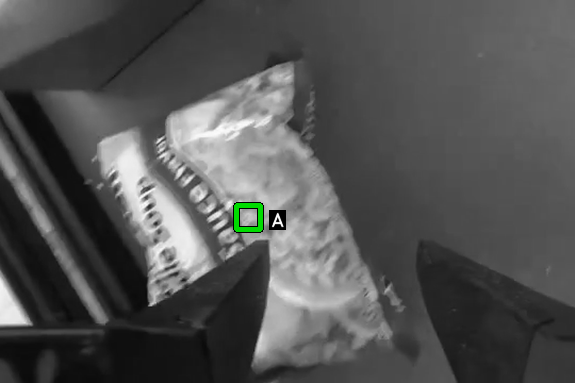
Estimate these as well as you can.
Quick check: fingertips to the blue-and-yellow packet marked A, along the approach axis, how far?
about 2.0cm

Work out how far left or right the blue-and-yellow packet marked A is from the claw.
3.4cm left

